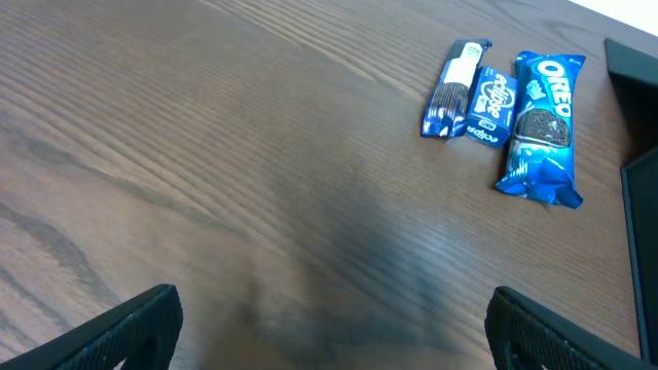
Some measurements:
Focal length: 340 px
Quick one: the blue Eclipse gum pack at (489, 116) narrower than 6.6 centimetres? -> Yes.
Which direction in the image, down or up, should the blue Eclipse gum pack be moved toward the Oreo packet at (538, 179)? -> Down.
